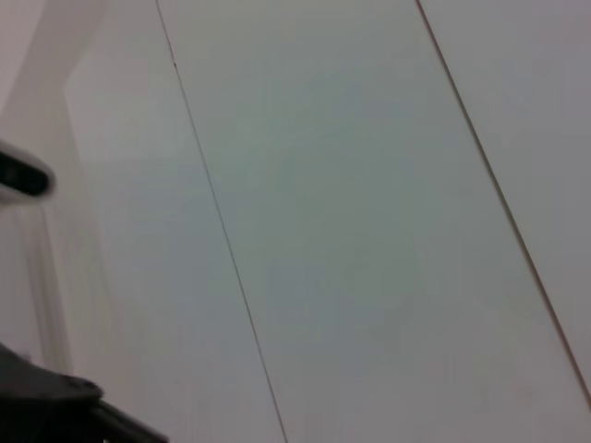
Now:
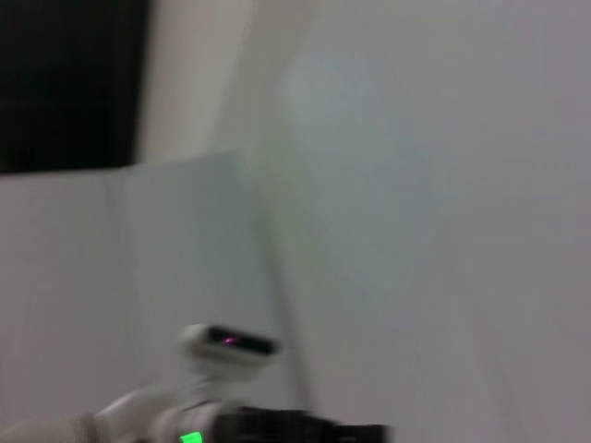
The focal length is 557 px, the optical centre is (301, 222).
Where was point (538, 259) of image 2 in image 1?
[344, 255]
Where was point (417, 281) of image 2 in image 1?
[224, 293]
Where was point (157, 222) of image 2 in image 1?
out of view
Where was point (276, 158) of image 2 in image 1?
[68, 164]
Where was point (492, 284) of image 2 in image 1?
[300, 288]
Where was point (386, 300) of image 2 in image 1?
[191, 319]
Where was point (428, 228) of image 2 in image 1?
[234, 231]
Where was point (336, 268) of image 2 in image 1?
[137, 287]
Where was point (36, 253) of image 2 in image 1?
out of view
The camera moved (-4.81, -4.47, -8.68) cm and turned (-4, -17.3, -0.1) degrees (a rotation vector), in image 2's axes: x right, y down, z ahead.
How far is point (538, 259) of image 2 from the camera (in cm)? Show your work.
Match in image 1: (344, 255)
Lens distortion: small
Corrected for the turn = (344, 255) rotated by (4, 17.3, 0.1) degrees = (523, 217)
Shift in y = 217 - 259 = -42 px
Pixels from centre = 217 - 222 = -5 px
Depth = (focal length · move down - pixels from centre · move ahead) / shift = (557 · (-4.47) - (-5) · (-8.68)) / (-42) = (-2489.79 - 43.4) / (-42) = -2533.19 / (-42) = 60.3 cm
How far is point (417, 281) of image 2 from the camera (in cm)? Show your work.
Match in image 1: (224, 293)
Lens distortion: small
Corrected for the turn = (224, 293) rotated by (4, 17.3, 0.1) degrees = (393, 254)
Shift in y = 254 - 281 = -27 px
Pixels from centre = 254 - 222 = 32 px
Depth = (focal length · move down - pixels from centre · move ahead) / shift = (557 · (-4.47) - 32 · (-8.68)) / (-27) = (-2489.79 - (-277.76)) / (-27) = -2212.03 / (-27) = 81.9 cm
